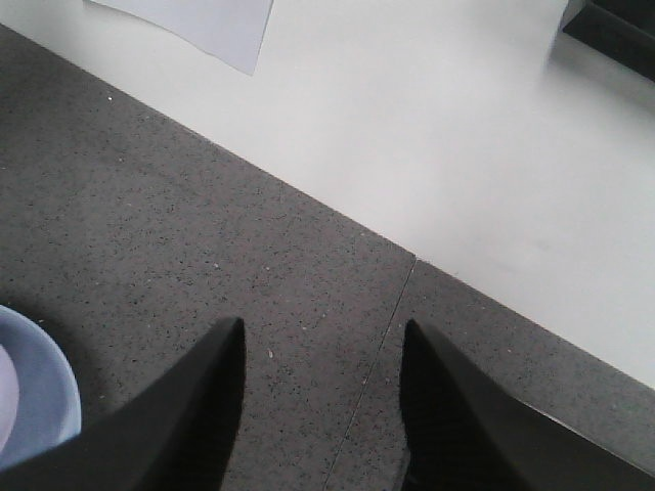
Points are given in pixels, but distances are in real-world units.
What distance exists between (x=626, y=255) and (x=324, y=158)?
304mm

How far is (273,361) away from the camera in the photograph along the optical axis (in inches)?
18.44

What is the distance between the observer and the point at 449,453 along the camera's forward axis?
87 mm

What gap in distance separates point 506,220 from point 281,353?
0.252m

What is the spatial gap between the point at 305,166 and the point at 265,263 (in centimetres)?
12.0

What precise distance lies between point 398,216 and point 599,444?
0.981ft

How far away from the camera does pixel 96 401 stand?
15.95 inches

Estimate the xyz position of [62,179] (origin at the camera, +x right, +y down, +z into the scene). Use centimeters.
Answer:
(-27.4, -4.9, 51.8)

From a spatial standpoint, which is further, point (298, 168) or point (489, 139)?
point (298, 168)

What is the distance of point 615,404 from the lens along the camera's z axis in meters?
0.547

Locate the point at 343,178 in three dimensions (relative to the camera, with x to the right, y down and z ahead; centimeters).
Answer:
(1.0, -5.4, 55.9)

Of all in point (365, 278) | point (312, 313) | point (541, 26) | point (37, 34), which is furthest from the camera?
point (37, 34)

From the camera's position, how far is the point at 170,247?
0.508m

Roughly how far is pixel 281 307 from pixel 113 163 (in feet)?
0.790

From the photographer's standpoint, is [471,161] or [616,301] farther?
[616,301]

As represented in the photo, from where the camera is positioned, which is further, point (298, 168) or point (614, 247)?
point (298, 168)

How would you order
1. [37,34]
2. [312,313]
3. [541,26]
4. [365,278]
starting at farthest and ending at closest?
[37,34], [365,278], [312,313], [541,26]

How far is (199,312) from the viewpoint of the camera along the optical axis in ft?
1.559

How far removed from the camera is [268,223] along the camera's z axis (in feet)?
1.836

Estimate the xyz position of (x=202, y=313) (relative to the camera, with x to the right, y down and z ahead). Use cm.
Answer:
(-12.3, 8.0, 47.5)

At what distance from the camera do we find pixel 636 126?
400 mm

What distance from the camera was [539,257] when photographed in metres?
0.520

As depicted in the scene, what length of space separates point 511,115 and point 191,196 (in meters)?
0.330
